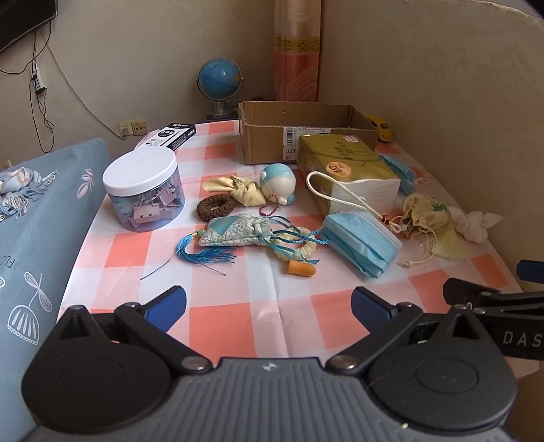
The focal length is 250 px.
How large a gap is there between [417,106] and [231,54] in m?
1.04

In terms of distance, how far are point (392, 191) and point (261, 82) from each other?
1.19 meters

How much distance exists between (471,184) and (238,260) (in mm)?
386

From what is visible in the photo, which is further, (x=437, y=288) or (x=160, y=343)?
(x=437, y=288)

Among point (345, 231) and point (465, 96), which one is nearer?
point (345, 231)

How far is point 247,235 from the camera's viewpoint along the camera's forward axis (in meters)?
0.26

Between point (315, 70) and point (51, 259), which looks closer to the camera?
point (51, 259)

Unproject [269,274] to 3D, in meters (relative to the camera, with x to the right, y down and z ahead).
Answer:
(0.000, 0.045, 0.245)

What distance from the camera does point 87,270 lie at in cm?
24.1

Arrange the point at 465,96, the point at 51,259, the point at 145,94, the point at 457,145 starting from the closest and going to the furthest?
1. the point at 465,96
2. the point at 457,145
3. the point at 51,259
4. the point at 145,94

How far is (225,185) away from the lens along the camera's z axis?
32.0cm

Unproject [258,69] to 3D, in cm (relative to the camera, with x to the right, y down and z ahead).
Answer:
(-5.6, -83.4, 114.6)

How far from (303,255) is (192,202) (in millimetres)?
171

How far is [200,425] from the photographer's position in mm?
39

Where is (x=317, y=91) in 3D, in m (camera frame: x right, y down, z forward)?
(0.197, -0.555, 0.912)

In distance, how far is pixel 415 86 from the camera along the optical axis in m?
0.40

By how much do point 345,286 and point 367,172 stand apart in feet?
0.45

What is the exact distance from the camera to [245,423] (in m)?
0.04

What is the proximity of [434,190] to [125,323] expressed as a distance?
0.45 m

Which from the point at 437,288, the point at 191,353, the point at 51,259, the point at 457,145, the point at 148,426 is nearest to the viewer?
the point at 148,426

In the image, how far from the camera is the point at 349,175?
27.1 centimetres

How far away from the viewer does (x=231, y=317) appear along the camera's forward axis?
0.688 feet

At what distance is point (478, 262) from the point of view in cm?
24.6
